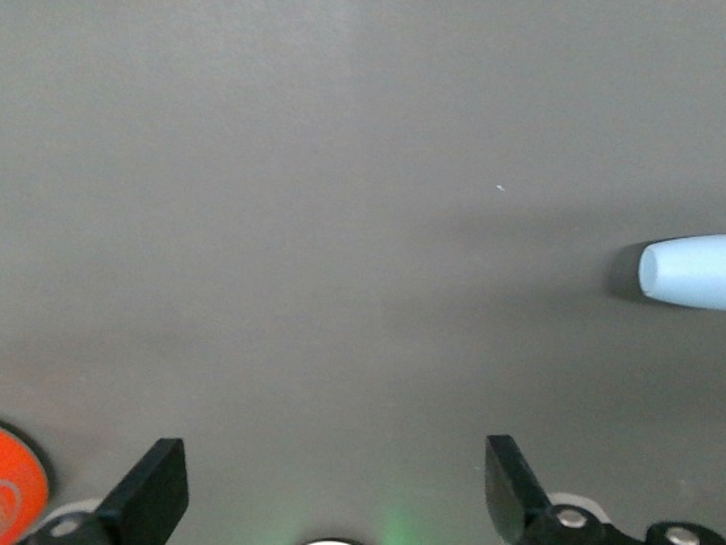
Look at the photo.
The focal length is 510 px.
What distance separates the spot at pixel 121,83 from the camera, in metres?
0.517
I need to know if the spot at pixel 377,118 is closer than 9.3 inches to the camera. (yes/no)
no
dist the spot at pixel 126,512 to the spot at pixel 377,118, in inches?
17.6
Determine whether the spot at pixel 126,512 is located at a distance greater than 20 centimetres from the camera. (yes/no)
no
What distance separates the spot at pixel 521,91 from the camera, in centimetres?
48.9
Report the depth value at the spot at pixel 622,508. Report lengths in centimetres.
62.9
